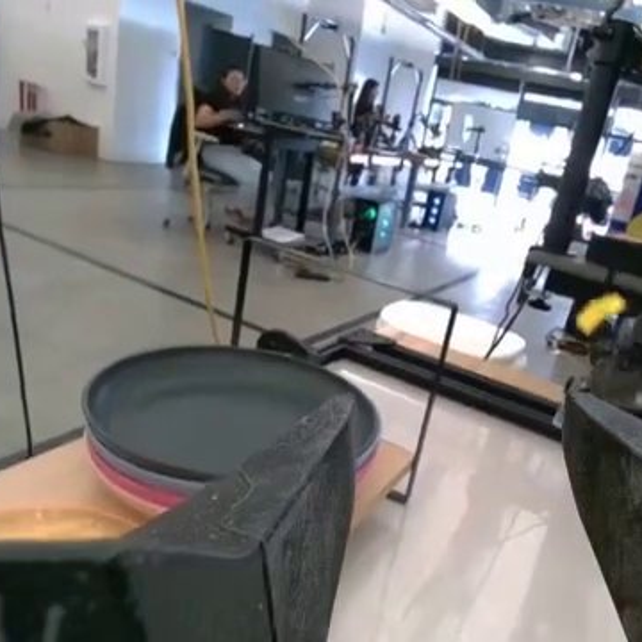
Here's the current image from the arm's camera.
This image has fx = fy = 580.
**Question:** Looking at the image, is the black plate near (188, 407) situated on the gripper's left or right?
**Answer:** left

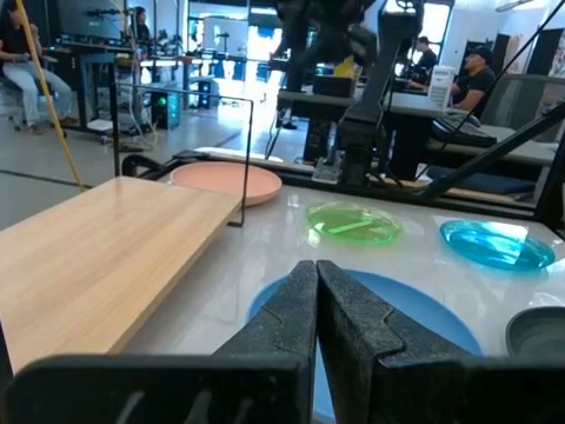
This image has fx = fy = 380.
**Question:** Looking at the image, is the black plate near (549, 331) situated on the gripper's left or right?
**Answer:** right

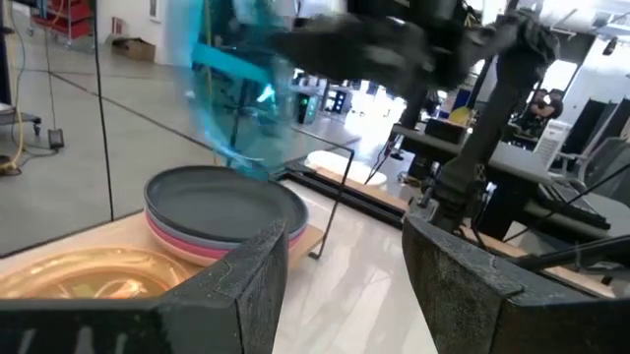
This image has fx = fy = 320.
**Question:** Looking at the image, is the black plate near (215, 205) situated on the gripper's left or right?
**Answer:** left

